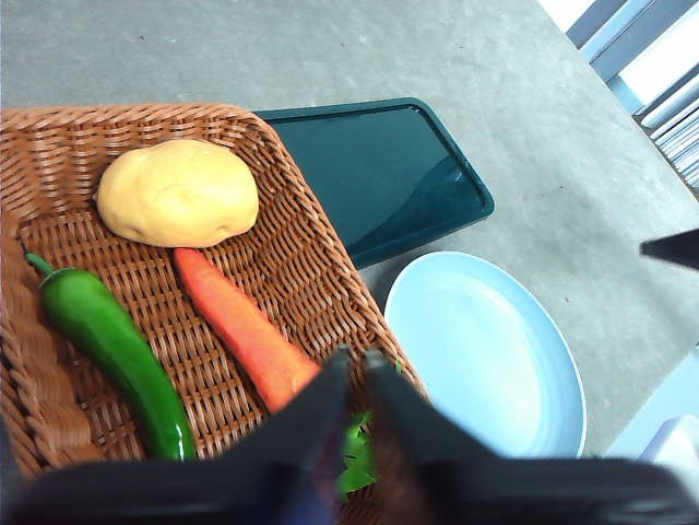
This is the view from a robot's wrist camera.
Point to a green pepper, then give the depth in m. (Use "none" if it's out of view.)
(110, 338), 0.250 metres

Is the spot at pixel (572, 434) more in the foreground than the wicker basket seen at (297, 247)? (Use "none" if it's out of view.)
no

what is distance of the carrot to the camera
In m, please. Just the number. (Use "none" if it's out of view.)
0.290

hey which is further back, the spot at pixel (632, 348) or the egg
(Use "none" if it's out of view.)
none

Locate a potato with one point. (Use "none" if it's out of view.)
(176, 193)

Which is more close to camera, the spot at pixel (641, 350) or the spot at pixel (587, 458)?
spot at pixel (587, 458)

